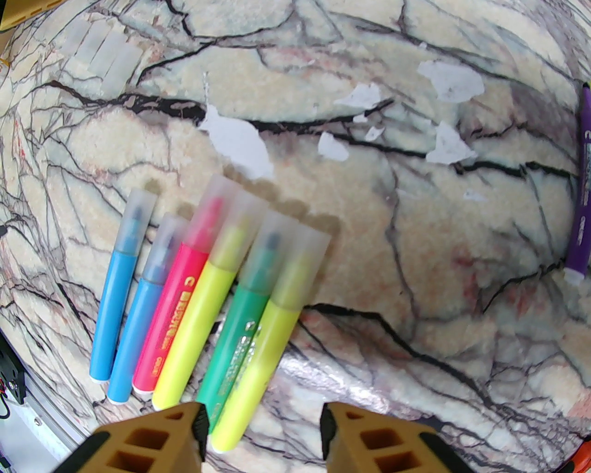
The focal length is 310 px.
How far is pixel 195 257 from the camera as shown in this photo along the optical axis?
0.140m

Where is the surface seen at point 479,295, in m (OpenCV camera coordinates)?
(0.098, 0.026, 0.114)

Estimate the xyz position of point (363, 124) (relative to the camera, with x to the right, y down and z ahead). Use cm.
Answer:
(4.4, -5.2, 12.9)

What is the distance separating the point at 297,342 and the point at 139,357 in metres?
0.086

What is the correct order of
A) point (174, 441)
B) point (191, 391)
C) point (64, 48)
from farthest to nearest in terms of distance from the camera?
point (64, 48) → point (191, 391) → point (174, 441)

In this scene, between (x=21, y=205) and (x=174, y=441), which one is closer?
(x=174, y=441)

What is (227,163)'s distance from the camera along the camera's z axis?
0.148m

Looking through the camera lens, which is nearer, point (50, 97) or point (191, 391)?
point (191, 391)

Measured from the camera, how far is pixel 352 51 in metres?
0.128

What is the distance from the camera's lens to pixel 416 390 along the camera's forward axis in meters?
0.123

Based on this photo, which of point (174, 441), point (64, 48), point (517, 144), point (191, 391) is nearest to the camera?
point (174, 441)

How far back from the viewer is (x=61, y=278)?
19.0 centimetres

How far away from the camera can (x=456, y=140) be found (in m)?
0.116

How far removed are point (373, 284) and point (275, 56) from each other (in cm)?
12.2

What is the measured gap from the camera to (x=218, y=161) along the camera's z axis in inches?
5.89

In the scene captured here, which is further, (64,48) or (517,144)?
(64,48)

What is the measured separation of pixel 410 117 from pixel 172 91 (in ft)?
0.421

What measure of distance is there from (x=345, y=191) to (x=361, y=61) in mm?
67

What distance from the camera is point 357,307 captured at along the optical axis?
132 millimetres

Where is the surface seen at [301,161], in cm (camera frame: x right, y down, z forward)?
(1.6, -3.5, 13.8)

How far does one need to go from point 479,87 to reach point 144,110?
18.7 centimetres

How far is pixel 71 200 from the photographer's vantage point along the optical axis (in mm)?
184

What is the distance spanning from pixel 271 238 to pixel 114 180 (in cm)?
10.8
